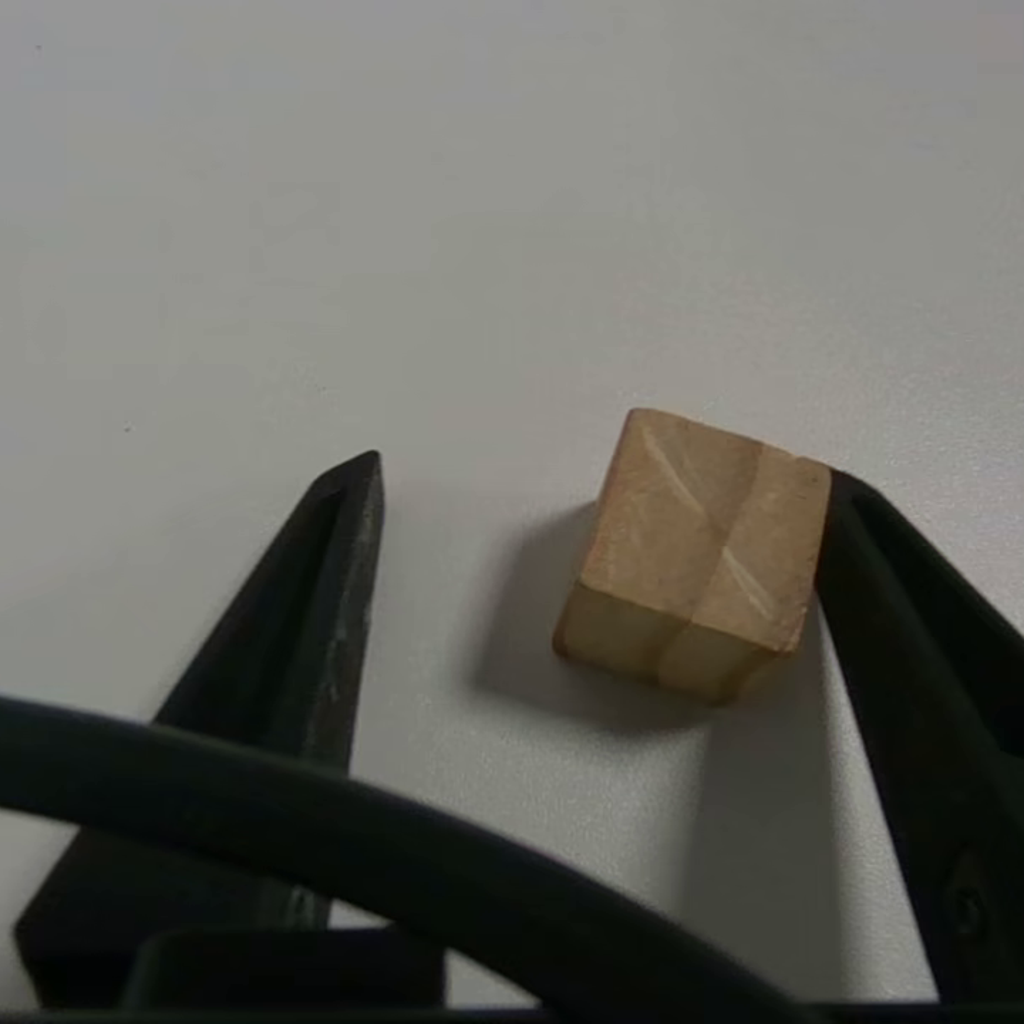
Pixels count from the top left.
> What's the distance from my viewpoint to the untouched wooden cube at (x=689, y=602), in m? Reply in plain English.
The untouched wooden cube at (x=689, y=602) is at a depth of 0.101m.
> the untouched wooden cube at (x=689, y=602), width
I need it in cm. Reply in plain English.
The width across the untouched wooden cube at (x=689, y=602) works out to 2.5cm.
